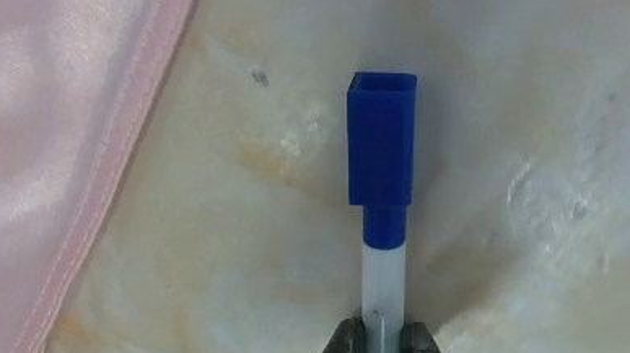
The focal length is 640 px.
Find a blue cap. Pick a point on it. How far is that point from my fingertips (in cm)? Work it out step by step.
Where the fingertips would meet: pixel (386, 340), depth ~ 14.9 cm
Blue cap: pixel (380, 101), depth ~ 11.3 cm
Forward = object depth - fingertip depth = 11.3 - 14.9 = -3.6 cm
Right of the fingertips ~ -0.1 cm
Down from the fingertips ~ -4.7 cm
Straight-line distance = sqrt(forward**2 + right**2 + down**2) = sqrt((-3.6)**2 + (-0.1)**2 + (-4.7)**2) = 5.9 cm
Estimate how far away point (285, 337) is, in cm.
15.5
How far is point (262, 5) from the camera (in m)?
0.118
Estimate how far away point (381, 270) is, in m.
0.134
